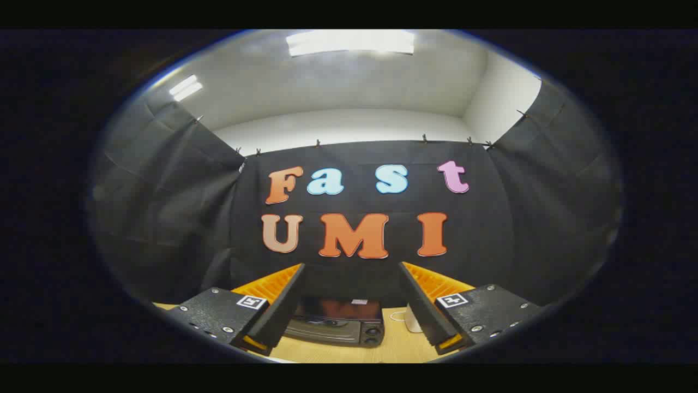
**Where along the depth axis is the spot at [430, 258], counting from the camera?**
603 mm

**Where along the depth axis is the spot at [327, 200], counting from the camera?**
780 mm

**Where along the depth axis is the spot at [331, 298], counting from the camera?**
656 mm

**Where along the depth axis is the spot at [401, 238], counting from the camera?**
691 mm

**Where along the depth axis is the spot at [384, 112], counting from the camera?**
1287 mm

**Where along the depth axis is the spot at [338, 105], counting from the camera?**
1223 mm

